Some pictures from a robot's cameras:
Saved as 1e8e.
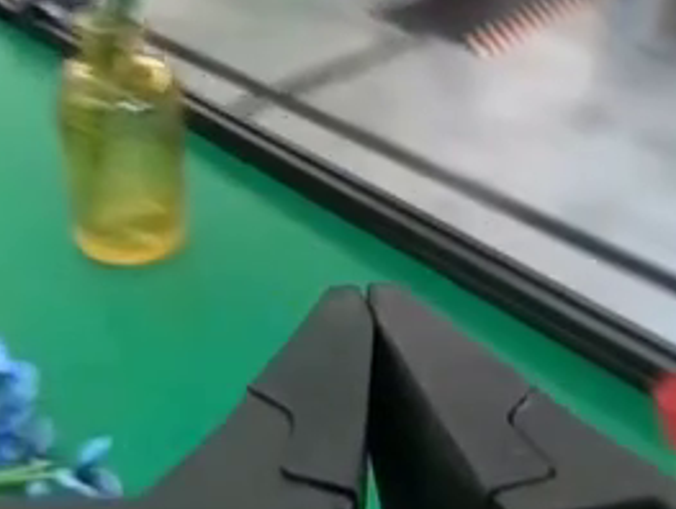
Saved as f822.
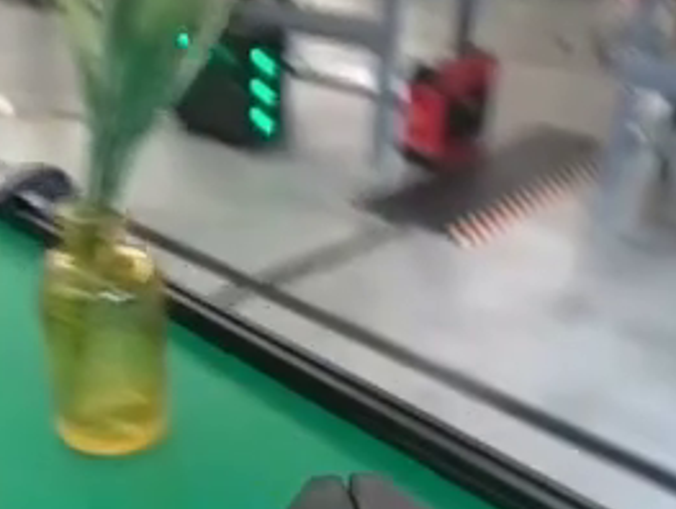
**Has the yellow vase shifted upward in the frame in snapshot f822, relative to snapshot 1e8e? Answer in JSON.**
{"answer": "no"}

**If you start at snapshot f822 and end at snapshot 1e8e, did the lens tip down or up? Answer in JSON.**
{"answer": "down"}

